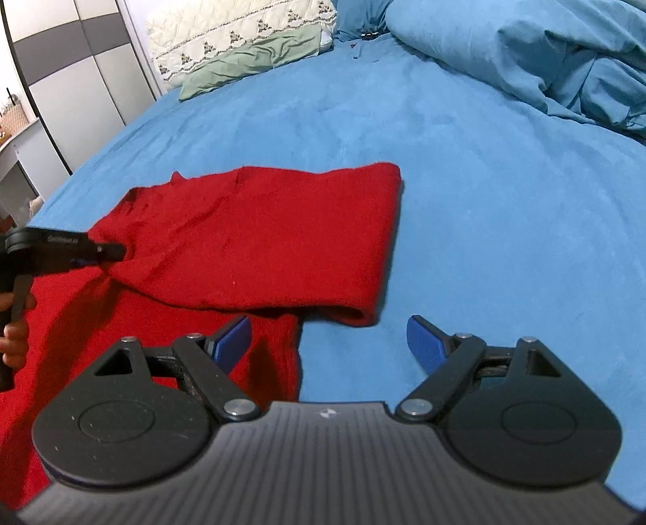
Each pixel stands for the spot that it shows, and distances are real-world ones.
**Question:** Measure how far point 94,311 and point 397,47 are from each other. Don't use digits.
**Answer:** one hundred seven centimetres

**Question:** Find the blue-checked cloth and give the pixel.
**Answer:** not in the image

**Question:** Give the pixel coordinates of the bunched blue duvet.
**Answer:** 544,60

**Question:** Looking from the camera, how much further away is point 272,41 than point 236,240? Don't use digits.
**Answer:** seventy-five centimetres

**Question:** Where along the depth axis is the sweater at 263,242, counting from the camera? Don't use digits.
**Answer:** twenty-four centimetres

